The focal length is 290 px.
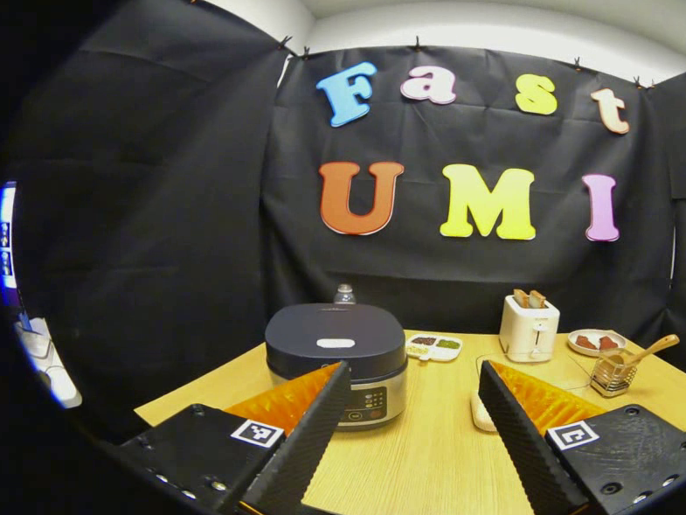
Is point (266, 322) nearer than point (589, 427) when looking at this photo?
No

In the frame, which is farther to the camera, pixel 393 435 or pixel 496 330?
pixel 496 330

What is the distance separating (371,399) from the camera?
13.89 inches

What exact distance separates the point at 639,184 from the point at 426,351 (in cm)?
102.3

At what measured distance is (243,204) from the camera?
39.36 inches

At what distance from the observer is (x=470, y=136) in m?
0.824

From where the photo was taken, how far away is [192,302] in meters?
0.858

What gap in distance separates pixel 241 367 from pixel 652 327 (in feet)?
4.376

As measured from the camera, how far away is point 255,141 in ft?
3.232

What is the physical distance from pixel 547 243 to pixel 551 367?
51.1cm

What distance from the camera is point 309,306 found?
0.540 metres

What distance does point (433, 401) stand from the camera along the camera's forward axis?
17.81 inches

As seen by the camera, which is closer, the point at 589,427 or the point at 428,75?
the point at 589,427

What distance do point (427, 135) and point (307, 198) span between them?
0.511 m

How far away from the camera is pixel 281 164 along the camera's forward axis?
3.396 feet

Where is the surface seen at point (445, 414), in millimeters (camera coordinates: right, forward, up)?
(156, 402, -324)

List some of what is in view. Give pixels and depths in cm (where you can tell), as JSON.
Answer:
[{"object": "rice cooker", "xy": [336, 357]}, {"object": "chopstick holder", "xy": [614, 372], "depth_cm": 28.6}, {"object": "wooden spoon", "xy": [651, 350], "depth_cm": 23.5}, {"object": "desk", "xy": [428, 462]}]

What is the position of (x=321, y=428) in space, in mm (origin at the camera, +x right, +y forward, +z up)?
(-16, 101, -83)
